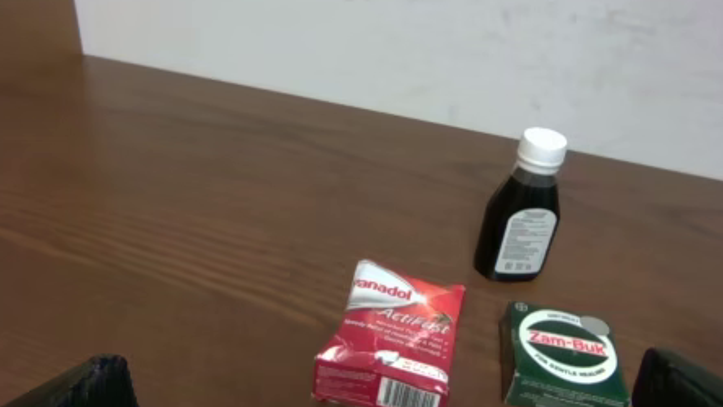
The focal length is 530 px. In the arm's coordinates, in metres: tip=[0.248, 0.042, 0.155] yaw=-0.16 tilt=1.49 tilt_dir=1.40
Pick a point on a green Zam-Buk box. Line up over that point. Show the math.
Green Zam-Buk box: pixel (560, 370)
Where the gripper would land: below the image
Offset right in the image: about 0.121 m
Offset up in the image: about 0.131 m
Image right, in the arm's axes = (cos(yaw), sin(yaw)) = (cos(-0.16), sin(-0.16)) = (0.987, -0.159)
Image up, in the arm's axes = (-sin(yaw), cos(yaw)) = (0.159, 0.987)
Move = offset right * image right + offset up * image up = 0.121 * (0.987, -0.159) + 0.131 * (0.159, 0.987) = (0.140, 0.110) m
Goal = tip + move = (0.248, 0.042) + (0.140, 0.110) = (0.388, 0.152) m
Distance to move = sqrt(0.140^2 + 0.110^2) = 0.178 m
Already lined up (within 0.02 m)? 0.178 >= 0.02, so no
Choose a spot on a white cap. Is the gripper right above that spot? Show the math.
White cap: pixel (543, 142)
Where the gripper would land: below the image
Offset right in the image: about 0.115 m
Offset up in the image: about 0.238 m
Image right, in the arm's axes = (cos(yaw), sin(yaw)) = (cos(-0.16), sin(-0.16)) = (0.987, -0.159)
Image up, in the arm's axes = (-sin(yaw), cos(yaw)) = (0.159, 0.987)
Move = offset right * image right + offset up * image up = 0.115 * (0.987, -0.159) + 0.238 * (0.159, 0.987) = (0.151, 0.217) m
Goal = tip + move = (0.248, 0.042) + (0.151, 0.217) = (0.399, 0.259) m
Distance to move = sqrt(0.151^2 + 0.217^2) = 0.264 m
Lined up (within 0.02 m)? 0.264 >= 0.02, so no
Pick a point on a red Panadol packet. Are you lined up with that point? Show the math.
Red Panadol packet: pixel (385, 358)
Where the gripper would land: below the image
Offset right in the image: about 0.023 m
Offset up in the image: about 0.121 m
Image right, in the arm's axes = (cos(yaw), sin(yaw)) = (cos(-0.16), sin(-0.16)) = (0.987, -0.159)
Image up, in the arm's axes = (-sin(yaw), cos(yaw)) = (0.159, 0.987)
Move = offset right * image right + offset up * image up = 0.023 * (0.987, -0.159) + 0.121 * (0.159, 0.987) = (0.042, 0.116) m
Goal = tip + move = (0.248, 0.042) + (0.042, 0.116) = (0.290, 0.158) m
Distance to move = sqrt(0.042^2 + 0.116^2) = 0.123 m
Lined up (within 0.02 m)? 0.123 >= 0.02, so no
